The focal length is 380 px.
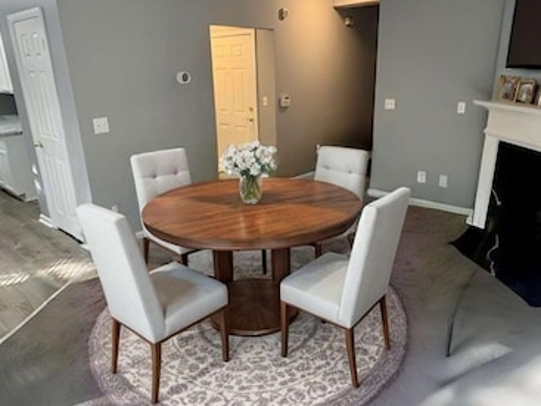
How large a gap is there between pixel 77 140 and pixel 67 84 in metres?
0.45

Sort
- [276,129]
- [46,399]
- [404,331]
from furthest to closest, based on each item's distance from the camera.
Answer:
[276,129], [404,331], [46,399]

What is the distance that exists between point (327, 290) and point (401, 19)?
3.35 metres

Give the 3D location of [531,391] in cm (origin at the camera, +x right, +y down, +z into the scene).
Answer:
(128, 92, 191)

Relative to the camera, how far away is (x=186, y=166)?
3064mm

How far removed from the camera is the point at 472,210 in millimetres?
4025

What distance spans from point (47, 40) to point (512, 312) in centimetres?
393

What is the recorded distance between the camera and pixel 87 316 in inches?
102

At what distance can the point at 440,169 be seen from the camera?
4171mm

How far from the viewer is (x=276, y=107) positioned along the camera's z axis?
4.95 m

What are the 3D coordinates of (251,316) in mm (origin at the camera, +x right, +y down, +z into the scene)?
(-118, 705, 2458)

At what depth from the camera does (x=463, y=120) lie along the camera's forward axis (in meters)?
3.89

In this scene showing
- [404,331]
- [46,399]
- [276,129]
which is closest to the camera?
[46,399]

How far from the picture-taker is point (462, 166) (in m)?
4.01

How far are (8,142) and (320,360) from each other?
15.2 feet

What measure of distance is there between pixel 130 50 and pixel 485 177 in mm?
3418

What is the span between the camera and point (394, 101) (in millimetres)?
4310

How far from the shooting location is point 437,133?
13.4 feet

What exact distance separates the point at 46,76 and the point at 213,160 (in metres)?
1.73

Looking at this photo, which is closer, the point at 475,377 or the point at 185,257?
the point at 475,377

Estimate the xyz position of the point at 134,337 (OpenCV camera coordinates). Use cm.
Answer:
(-81, 79, 235)

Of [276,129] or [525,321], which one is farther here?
[276,129]

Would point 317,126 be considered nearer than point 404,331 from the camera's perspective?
No
